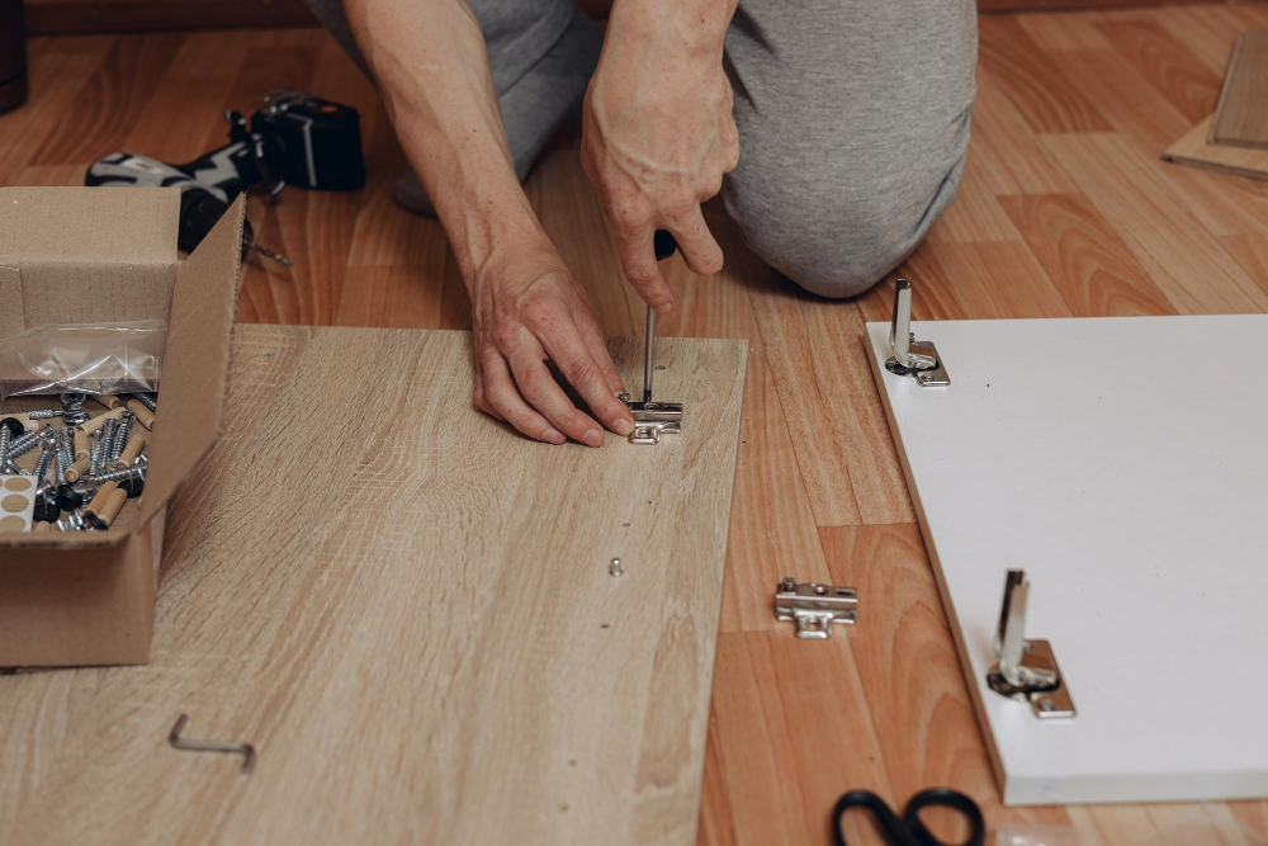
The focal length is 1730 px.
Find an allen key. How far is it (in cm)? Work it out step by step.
Position in the image: (211, 745)
Edge pixels: (171, 732), (254, 760)
Span in the image = √((254 - 171)² + (760 - 732)²) = 88 px
Physical span ≈ 5.2 cm
Distance from the camera = focal length × physical span / span in the image = 1730 × 5.2 / 88 = 102.2 cm
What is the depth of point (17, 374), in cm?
127.9
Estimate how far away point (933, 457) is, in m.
1.269
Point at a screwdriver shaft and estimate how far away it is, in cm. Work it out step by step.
Position in the image: (648, 354)
Edge pixels: (646, 401), (651, 307)
Span in the image = √((651 - 646)² + (401 - 307)²) = 94 px
Physical span ≈ 7.1 cm
Distance from the camera = focal length × physical span / span in the image = 1730 × 7.1 / 94 = 130.7 cm
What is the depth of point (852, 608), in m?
1.154
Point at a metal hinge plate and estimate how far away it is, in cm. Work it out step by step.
Position in the image: (1026, 658)
Edge pixels: (1004, 577), (1046, 718)
Span in the image = √((1046 - 1004)² + (718 - 577)²) = 147 px
Physical span ≈ 9.1 cm
Distance from the camera = focal length × physical span / span in the image = 1730 × 9.1 / 147 = 107.1 cm
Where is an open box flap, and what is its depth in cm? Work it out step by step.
Position in the image: (194, 362)
Edge pixels: (143, 524), (240, 197)
Span in the image = √((240 - 143)² + (524 - 197)²) = 341 px
Physical span ≈ 21.5 cm
Distance from the camera = focal length × physical span / span in the image = 1730 × 21.5 / 341 = 109.1 cm
